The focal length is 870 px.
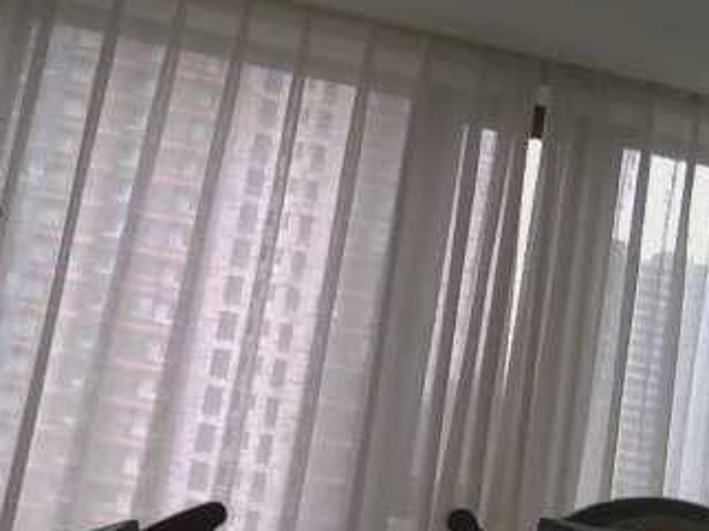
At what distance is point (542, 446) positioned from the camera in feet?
8.44

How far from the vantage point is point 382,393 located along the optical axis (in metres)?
2.51

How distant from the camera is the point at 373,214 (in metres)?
2.60

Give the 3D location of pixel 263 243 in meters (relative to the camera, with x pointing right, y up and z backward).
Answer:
(-0.266, 0.061, -2.520)

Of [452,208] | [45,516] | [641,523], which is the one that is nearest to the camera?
[641,523]

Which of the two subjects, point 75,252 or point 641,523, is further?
point 75,252

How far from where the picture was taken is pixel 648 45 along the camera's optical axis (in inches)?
95.79

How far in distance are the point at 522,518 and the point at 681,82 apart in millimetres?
1338

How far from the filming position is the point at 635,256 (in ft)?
9.04

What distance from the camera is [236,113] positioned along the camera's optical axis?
2577 mm

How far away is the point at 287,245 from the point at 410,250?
368 millimetres

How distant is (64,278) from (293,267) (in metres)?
0.65

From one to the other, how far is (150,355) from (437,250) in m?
0.90

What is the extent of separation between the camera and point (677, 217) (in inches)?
110.57

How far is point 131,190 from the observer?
247.6cm

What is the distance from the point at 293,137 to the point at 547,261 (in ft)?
2.79

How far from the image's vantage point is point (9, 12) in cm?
251.9

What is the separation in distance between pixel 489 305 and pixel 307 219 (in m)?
0.60

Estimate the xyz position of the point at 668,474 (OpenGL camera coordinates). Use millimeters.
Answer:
(942, -633, -2634)

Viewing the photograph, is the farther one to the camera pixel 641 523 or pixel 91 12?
pixel 91 12

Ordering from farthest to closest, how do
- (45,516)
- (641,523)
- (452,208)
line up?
(452,208) > (45,516) > (641,523)

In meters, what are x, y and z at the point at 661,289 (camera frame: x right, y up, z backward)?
(0.945, -0.080, -2.751)

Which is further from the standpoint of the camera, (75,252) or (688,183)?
(688,183)
